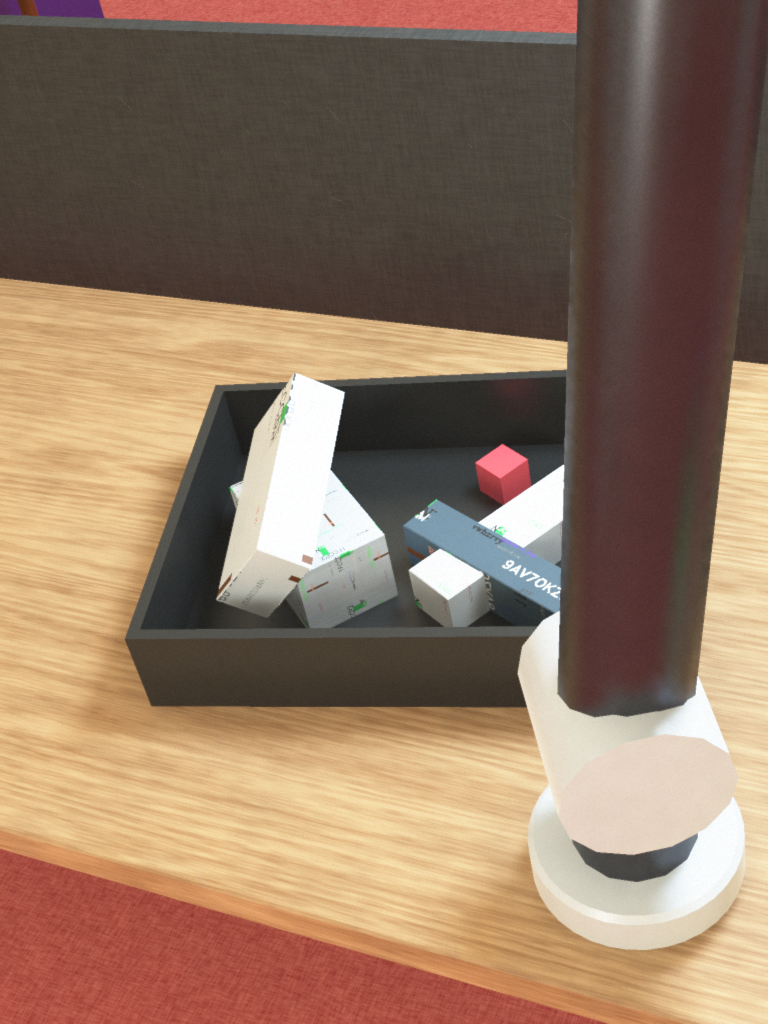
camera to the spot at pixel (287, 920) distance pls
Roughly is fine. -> The depth at the spot at pixel (287, 920) is 1067 millimetres.
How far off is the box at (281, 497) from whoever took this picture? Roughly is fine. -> The range from the camera to the box at (281, 497) is 1179 millimetres.
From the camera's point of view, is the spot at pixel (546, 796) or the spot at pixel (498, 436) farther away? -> From the camera's viewpoint, the farther of the spot at pixel (498, 436) and the spot at pixel (546, 796) is the spot at pixel (498, 436).
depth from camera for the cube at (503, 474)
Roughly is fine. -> The cube at (503, 474) has a depth from the camera of 1295 millimetres.
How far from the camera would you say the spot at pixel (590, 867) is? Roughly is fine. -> From the lens, the spot at pixel (590, 867) is about 1000 millimetres away.
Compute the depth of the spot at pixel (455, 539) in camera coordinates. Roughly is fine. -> The spot at pixel (455, 539) appears at a camera distance of 1230 millimetres.
